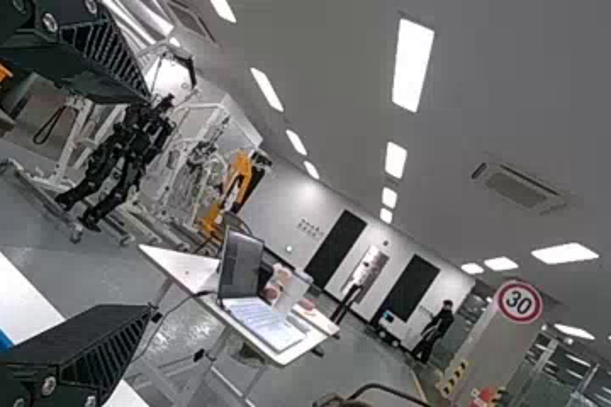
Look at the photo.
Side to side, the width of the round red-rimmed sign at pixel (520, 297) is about 0.5 meters.
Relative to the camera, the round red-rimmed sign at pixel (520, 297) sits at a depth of 4.1 meters.
